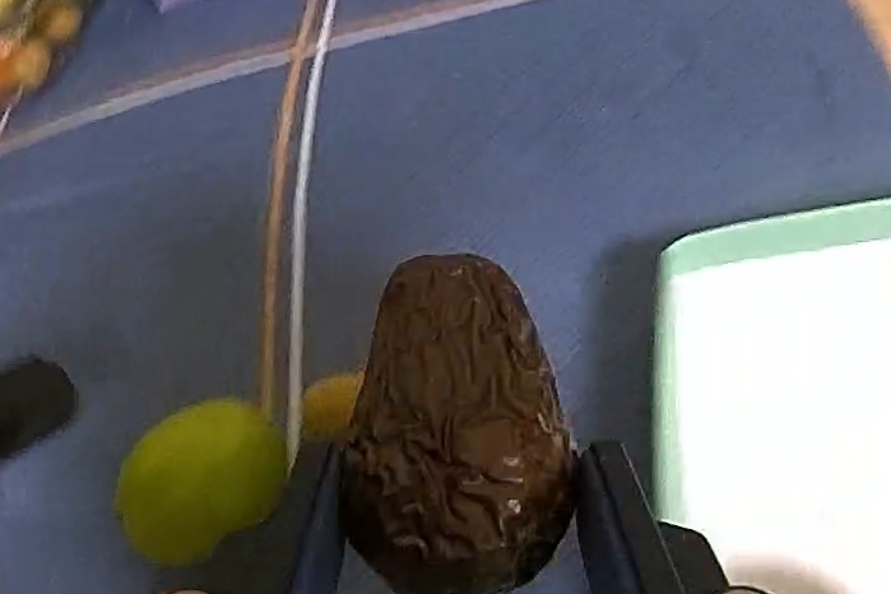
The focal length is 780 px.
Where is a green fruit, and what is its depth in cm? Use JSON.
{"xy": [205, 470], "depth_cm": 18.5}
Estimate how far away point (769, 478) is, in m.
0.17
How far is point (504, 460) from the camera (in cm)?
10.7
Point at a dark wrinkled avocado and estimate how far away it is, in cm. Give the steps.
Position in the image: (460, 442)
Endpoints: (351, 429), (567, 429)
Span in pixels = 567 - 351 = 216 px
Actual span ~ 3.2 cm
Distance from the camera = focal length * actual span / span in pixels = 780 * 3.2 / 216 = 11.6 cm
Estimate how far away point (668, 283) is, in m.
0.17
